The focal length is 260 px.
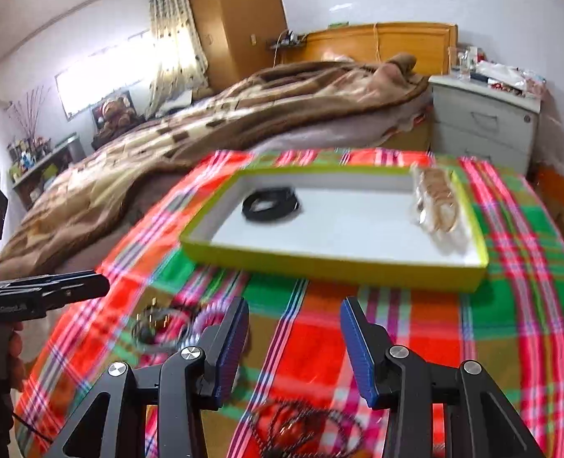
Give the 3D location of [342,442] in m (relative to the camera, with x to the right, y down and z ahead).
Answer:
(0.034, 0.125, 0.108)

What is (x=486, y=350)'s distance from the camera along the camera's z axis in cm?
12.2

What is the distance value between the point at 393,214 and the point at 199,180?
0.306m

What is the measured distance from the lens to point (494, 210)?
0.731ft

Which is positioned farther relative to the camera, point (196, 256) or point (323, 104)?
point (323, 104)

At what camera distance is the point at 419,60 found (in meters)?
0.923

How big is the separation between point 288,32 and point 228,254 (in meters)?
2.072

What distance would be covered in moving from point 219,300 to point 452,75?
37.95 inches

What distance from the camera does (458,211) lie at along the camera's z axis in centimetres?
18.5

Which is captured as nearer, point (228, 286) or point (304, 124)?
point (228, 286)

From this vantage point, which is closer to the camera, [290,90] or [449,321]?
[449,321]

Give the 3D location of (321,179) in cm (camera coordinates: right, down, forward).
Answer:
(4.8, -6.2, 31.2)

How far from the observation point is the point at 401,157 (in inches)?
13.50

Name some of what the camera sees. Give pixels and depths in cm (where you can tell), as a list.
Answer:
- dark beaded necklace (307,430)
- sunny window (103,82)
- grey drawer cabinet (485,123): 56.9 cm
- counter (535,277)
- shallow yellow-green tray (336,266): 18.7 cm
- black bracelet (271,206)

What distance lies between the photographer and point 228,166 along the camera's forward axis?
1.395 ft

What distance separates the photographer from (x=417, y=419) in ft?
0.144

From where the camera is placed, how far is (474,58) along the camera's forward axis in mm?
639

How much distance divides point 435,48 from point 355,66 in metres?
0.421
